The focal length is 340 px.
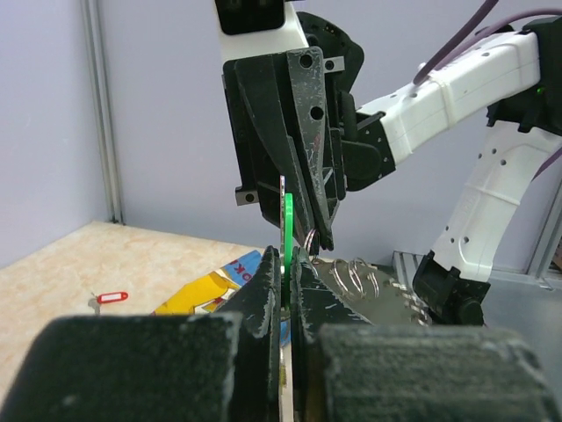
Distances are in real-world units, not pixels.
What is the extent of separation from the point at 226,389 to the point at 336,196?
20.0 cm

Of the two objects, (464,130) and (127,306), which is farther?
(464,130)

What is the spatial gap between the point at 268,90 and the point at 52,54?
716 millimetres

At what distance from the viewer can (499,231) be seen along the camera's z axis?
0.413 meters

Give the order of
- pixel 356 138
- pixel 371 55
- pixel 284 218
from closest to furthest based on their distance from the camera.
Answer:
pixel 284 218, pixel 356 138, pixel 371 55

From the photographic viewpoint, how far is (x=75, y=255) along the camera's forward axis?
0.708 meters

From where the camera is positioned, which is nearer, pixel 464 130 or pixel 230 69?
pixel 230 69

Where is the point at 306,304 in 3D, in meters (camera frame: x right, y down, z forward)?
(0.005, 0.024, 0.087)

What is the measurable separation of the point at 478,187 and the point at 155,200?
0.749 m

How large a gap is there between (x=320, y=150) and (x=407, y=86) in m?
0.218

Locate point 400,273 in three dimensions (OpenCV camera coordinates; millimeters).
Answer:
(244, 132, 723)

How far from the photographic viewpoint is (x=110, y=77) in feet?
2.642

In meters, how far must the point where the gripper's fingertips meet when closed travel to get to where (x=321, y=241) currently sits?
0.033

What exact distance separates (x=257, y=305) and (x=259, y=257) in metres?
0.590

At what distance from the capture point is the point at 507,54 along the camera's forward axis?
0.331 meters

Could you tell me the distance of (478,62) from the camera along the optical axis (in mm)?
330

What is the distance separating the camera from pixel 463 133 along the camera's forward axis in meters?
0.688

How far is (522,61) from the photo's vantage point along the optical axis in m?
0.336

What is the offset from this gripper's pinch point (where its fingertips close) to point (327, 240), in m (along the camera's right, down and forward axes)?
(0.020, -0.004, 0.027)

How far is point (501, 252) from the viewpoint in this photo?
74.2 cm

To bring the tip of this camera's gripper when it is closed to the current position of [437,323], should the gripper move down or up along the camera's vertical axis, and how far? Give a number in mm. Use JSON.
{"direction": "down", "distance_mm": 138}

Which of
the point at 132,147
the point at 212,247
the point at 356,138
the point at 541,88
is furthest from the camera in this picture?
the point at 132,147

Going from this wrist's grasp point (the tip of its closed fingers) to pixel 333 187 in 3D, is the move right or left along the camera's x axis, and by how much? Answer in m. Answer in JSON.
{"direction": "right", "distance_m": 0.030}

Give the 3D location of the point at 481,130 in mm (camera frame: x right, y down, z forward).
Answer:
(391, -161, 678)

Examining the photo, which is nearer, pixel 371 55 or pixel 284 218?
pixel 284 218

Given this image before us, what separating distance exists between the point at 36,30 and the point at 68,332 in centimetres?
83.6

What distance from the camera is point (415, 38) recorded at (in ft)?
2.113
